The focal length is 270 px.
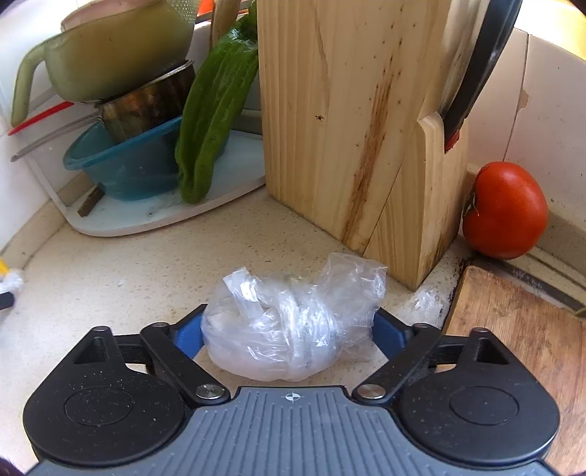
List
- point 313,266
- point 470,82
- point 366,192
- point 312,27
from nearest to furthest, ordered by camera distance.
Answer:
point 470,82 < point 312,27 < point 366,192 < point 313,266

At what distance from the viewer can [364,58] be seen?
0.343 feet

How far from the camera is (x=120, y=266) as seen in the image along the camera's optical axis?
0.207 meters

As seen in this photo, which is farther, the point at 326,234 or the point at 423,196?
the point at 326,234

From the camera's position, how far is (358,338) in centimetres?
11.0

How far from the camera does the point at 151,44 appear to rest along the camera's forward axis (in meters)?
0.156

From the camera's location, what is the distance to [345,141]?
14.5 centimetres

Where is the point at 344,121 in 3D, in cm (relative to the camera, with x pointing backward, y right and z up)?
(-13.8, 2.6, 6.9)

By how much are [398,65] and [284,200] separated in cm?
14.7

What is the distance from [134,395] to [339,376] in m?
0.093

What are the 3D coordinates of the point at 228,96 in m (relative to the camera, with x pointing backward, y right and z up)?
(-0.160, -0.046, 0.102)

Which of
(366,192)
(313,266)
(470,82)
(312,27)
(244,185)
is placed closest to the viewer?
(470,82)

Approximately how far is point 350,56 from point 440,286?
0.144m

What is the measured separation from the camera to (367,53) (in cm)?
10.2

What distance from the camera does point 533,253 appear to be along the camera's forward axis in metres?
0.163

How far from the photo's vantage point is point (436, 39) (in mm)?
75

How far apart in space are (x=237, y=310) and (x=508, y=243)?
167 mm

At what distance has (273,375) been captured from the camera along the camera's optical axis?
0.102m

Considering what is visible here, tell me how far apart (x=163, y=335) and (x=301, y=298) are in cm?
6.1

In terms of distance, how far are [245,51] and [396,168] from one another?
12.5cm

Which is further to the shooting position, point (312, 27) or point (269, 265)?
point (269, 265)

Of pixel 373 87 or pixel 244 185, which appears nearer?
pixel 373 87

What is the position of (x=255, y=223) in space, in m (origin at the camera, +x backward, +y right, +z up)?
(-0.218, -0.033, 0.020)
